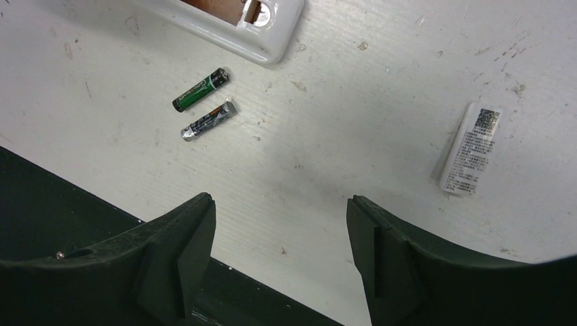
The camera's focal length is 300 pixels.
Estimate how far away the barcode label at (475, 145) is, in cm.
17.6
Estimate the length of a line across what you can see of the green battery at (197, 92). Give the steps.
Physical size ≈ 4.4 cm
Endpoints: (175, 109), (226, 72)
Size in the image = √((226 - 175)² + (109 - 72)²) = 63 px
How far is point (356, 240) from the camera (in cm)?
13.3
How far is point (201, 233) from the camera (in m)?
0.12
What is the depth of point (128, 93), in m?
0.22
